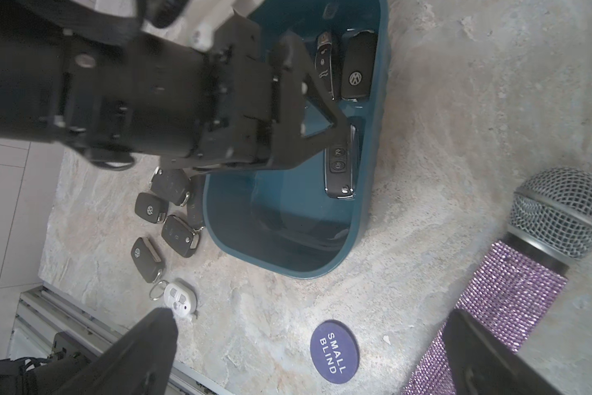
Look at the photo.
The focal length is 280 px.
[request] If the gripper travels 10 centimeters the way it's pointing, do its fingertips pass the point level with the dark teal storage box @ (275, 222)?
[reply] no
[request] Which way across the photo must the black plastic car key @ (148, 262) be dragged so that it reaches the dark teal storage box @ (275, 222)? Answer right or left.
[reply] right
